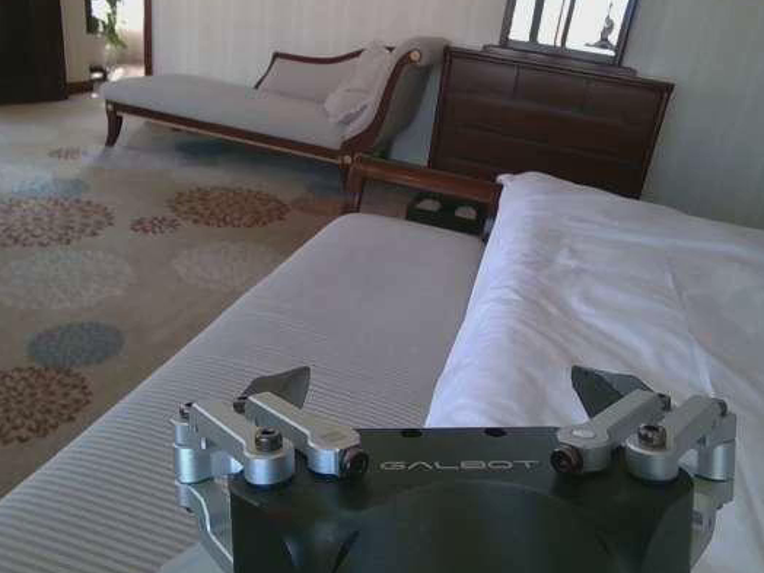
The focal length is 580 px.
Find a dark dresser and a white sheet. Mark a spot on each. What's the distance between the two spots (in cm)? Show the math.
Dark dresser: pixel (578, 123), depth: about 297.8 cm
White sheet: pixel (598, 279), depth: about 105.0 cm
Gap across the image: about 87.5 cm
Depth gap = 297.8 - 105.0 = 192.8 cm
Straight-line distance = sqrt(gap across the image^2 + depth gap^2) = sqrt(87.5^2 + 192.8^2) = 211.7 cm
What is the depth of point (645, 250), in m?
1.205
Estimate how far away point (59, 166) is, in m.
2.968
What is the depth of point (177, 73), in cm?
394.9
